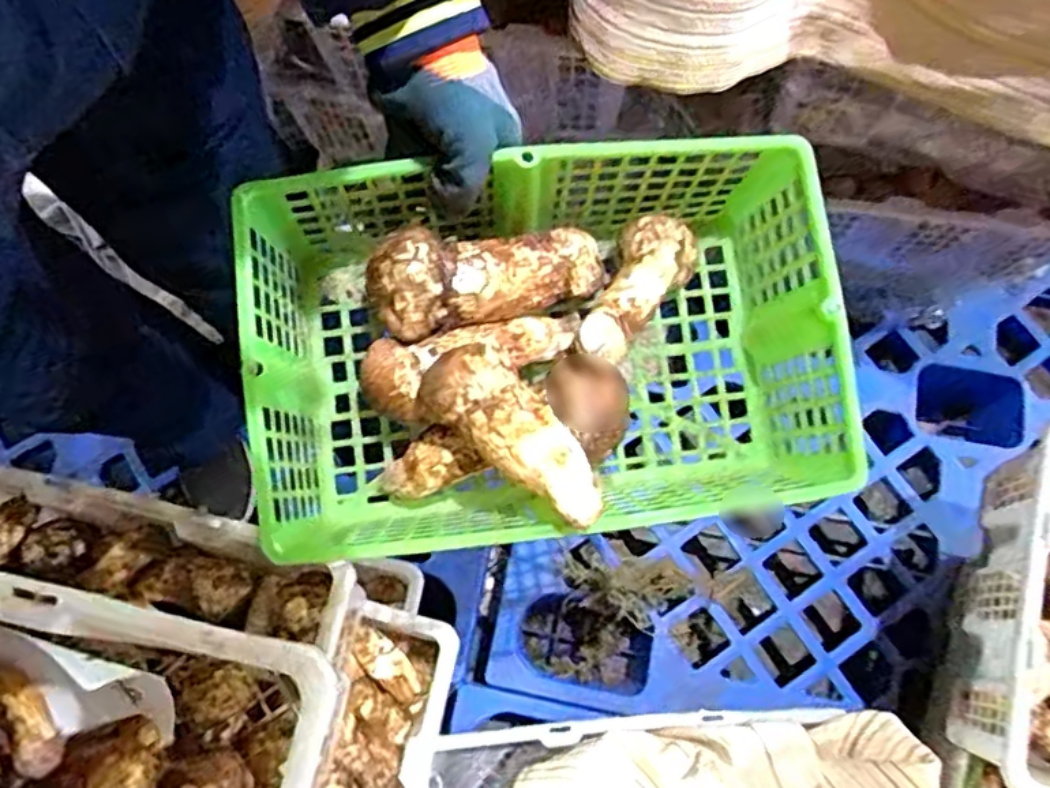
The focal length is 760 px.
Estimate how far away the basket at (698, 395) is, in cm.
47.3
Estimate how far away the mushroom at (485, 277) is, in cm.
47.6
